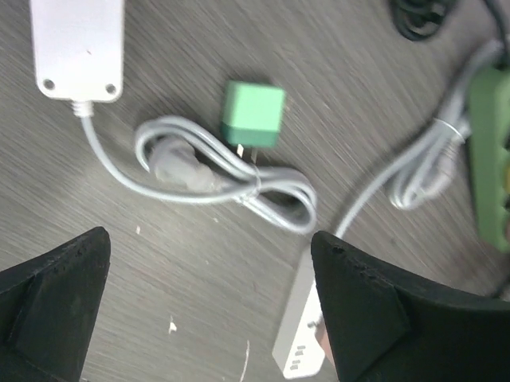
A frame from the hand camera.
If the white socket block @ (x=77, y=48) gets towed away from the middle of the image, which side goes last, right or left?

Right.

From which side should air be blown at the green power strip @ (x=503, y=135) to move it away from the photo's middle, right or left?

Left.

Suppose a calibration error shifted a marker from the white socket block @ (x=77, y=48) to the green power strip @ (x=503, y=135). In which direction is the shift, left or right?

Right.

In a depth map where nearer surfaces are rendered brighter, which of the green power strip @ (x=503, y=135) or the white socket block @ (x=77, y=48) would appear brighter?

The white socket block.

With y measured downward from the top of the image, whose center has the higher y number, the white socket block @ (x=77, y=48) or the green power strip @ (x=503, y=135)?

The green power strip.

